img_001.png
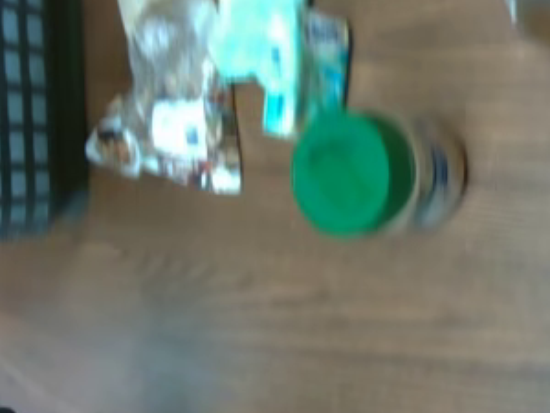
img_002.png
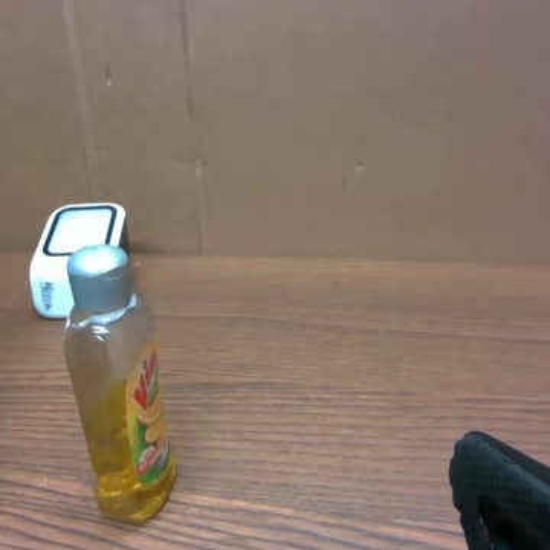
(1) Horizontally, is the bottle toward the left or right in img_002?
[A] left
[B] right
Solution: [A]
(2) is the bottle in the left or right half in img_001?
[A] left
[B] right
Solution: [B]
